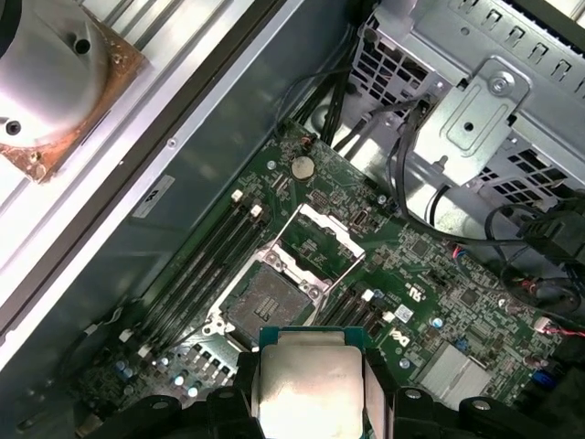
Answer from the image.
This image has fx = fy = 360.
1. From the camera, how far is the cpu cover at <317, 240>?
From the viewpoint of this photo, the cpu cover at <317, 240> is 12.4 inches away.
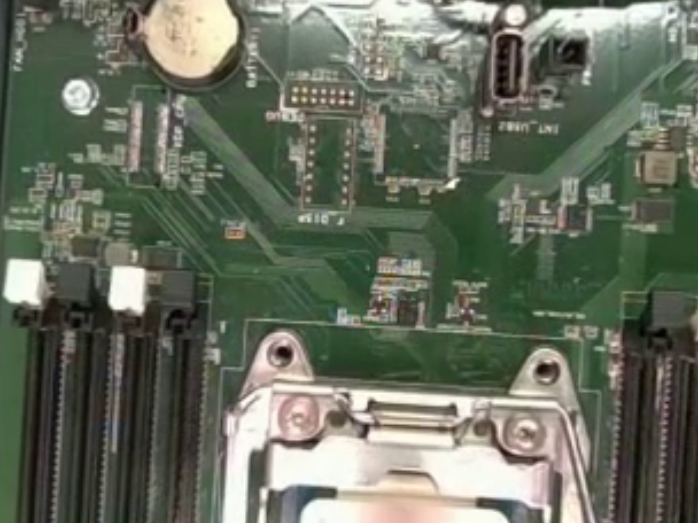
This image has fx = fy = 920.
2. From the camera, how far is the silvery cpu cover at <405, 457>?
From the viewpoint of this photo, the silvery cpu cover at <405, 457> is 7.3 inches away.
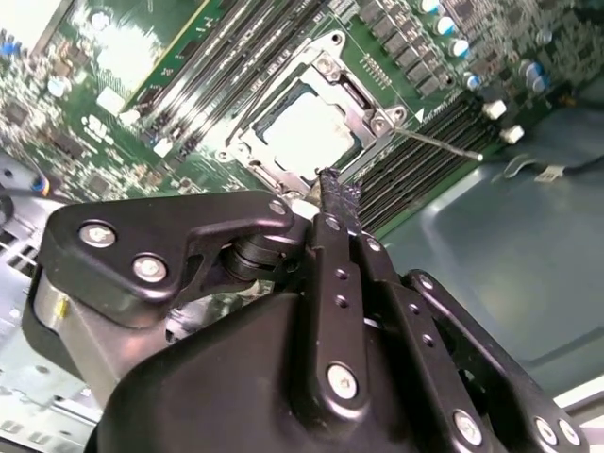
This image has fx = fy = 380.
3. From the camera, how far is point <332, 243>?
From the viewpoint of this photo, point <332, 243> is 4.2 inches away.
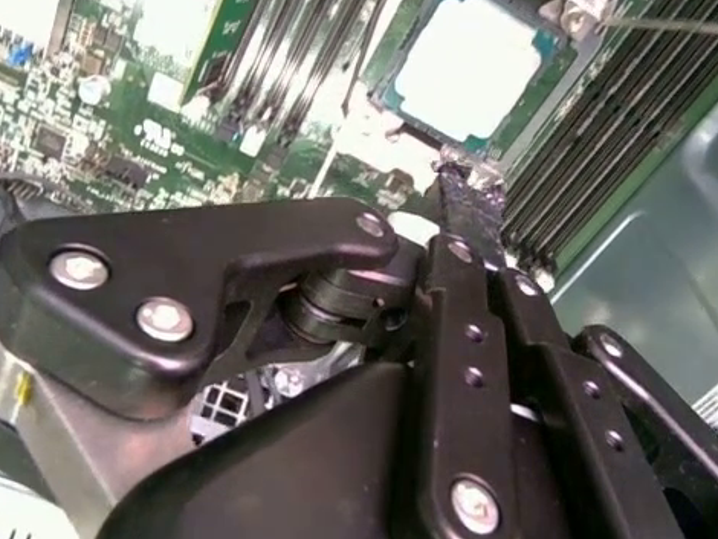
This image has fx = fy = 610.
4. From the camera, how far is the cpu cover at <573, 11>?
From the viewpoint of this photo, the cpu cover at <573, 11> is 8.0 inches away.
